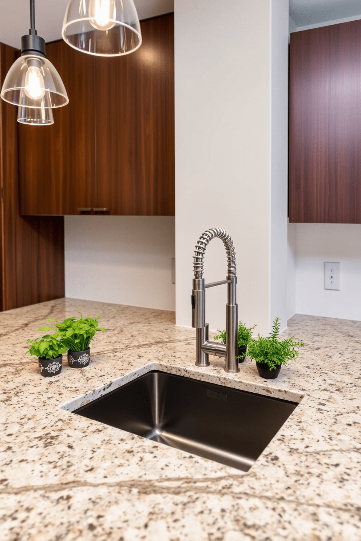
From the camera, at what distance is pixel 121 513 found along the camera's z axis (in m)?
0.67

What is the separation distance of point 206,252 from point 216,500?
1.05 m

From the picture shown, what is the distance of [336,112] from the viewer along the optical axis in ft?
5.15

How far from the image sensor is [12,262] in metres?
2.26

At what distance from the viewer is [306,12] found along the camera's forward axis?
1752mm

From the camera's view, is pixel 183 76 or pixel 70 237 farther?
pixel 70 237

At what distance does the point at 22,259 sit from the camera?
91.0 inches

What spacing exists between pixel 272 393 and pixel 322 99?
110cm

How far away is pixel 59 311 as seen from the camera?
2.17m

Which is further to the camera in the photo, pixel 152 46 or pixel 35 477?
pixel 152 46

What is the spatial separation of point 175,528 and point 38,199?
189cm

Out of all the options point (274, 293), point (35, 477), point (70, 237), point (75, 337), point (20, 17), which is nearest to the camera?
point (35, 477)

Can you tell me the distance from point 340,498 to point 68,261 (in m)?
2.13

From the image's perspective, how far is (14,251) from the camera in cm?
227

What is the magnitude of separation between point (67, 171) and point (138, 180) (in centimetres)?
43

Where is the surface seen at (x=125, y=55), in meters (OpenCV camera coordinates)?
(-0.24, -0.95, 1.89)

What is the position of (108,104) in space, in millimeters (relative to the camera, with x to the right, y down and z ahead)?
(-327, -752, 1938)

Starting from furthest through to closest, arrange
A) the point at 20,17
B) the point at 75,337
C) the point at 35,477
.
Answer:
1. the point at 20,17
2. the point at 75,337
3. the point at 35,477

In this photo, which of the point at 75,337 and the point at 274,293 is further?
the point at 274,293

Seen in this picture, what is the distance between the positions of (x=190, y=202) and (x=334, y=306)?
2.60 feet

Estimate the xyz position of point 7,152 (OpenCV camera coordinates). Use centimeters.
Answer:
(-89, -61, 220)

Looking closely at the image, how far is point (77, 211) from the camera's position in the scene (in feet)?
6.79

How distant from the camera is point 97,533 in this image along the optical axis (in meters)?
0.62
